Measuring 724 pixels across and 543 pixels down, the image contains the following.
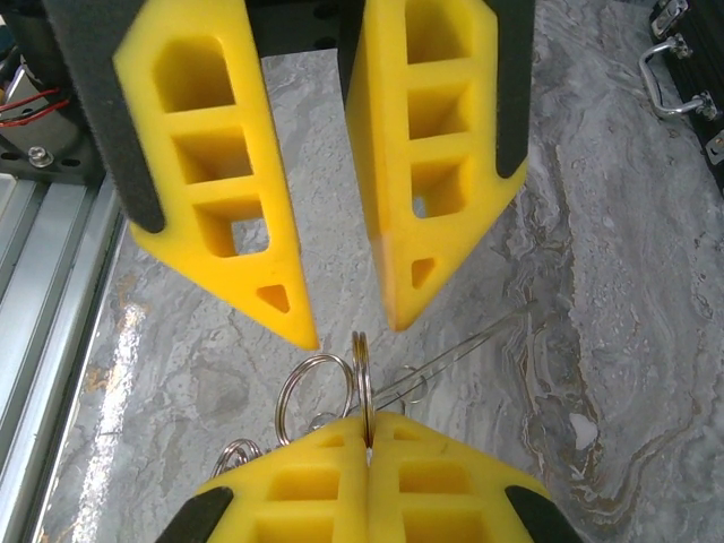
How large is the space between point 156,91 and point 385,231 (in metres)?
0.042

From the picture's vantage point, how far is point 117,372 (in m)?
0.237

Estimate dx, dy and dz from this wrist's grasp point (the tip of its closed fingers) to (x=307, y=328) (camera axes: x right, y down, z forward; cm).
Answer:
(-1.1, -2.5, -1.2)

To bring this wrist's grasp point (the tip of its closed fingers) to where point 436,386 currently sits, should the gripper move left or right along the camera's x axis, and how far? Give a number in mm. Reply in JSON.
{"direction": "right", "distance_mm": 43}

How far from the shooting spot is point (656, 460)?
271 mm

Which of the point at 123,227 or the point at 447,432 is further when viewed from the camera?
the point at 123,227

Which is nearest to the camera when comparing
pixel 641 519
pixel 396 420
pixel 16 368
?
pixel 396 420

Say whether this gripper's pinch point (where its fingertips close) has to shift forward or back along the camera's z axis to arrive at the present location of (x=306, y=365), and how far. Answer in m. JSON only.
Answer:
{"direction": "forward", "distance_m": 0.159}

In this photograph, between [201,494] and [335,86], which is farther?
[335,86]

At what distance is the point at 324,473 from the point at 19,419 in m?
0.226

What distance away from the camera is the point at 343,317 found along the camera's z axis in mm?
278

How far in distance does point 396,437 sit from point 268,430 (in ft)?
0.574

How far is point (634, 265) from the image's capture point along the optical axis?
34.6 cm

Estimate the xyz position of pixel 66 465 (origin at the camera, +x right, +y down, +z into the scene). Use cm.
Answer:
(-14.5, 9.4, 21.3)

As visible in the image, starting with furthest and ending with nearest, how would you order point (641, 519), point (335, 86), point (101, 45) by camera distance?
point (335, 86)
point (641, 519)
point (101, 45)

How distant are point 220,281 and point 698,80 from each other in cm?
55.7

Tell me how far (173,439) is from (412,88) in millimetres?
222

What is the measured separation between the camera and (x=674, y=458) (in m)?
0.274

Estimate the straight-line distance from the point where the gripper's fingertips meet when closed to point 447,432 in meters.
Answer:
0.179

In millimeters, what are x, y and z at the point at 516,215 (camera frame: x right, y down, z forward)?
(120, -44, 347)

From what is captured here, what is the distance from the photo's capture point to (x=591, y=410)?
0.279 meters

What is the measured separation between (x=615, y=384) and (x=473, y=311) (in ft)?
0.347

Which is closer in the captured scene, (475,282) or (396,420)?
(396,420)

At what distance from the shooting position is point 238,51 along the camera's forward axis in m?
0.065

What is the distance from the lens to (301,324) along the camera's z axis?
0.264ft

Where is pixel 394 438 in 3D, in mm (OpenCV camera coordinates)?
(6, 31, 81)

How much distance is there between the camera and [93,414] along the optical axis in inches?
8.88
